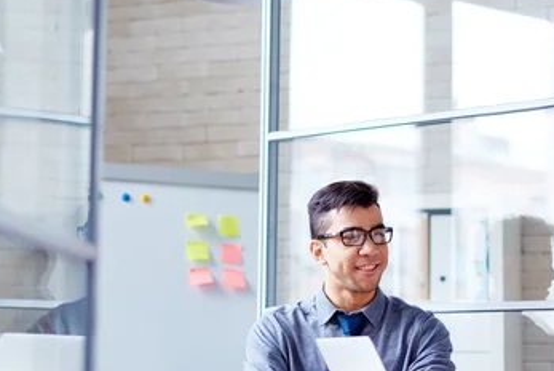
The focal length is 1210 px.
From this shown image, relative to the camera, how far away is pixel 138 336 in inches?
184

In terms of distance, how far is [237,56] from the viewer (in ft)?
18.7

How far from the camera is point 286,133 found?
12.2 ft

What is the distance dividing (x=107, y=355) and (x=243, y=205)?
2.65ft

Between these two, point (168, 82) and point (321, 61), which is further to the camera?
point (168, 82)

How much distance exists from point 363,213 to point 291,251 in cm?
88

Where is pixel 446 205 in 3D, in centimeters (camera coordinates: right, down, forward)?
(51, 6, 369)

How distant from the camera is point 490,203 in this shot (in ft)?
11.4

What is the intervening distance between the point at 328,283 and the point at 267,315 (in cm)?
16

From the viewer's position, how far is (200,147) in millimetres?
5712

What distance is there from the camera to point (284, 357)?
276cm

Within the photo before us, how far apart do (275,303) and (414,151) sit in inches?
24.5

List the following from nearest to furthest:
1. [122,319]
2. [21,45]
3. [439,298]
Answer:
[21,45]
[439,298]
[122,319]

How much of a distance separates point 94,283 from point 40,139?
9.2 inches

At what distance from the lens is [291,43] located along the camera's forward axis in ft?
12.4

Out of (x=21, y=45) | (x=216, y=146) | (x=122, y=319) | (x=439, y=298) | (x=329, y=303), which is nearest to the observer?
(x=21, y=45)

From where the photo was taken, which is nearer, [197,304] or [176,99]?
[197,304]

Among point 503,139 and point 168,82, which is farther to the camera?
point 168,82

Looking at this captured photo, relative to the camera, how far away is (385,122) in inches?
138

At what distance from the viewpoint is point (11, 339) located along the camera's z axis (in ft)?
3.30

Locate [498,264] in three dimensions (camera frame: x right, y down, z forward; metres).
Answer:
(0.60, 0.21, 3.26)

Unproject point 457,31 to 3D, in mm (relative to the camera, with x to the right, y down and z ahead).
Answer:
(513, -438, 3444)

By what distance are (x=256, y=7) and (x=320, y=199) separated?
294 cm
